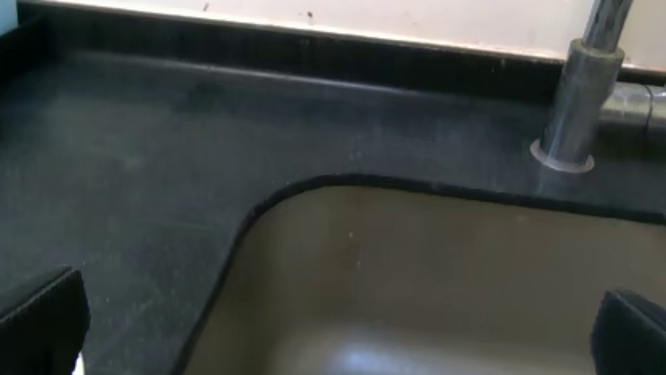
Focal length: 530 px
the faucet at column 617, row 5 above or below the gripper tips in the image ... Above
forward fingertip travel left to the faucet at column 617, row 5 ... 28 centimeters
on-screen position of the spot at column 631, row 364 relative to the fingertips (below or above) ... Below
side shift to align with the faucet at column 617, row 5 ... Right: 18 centimeters
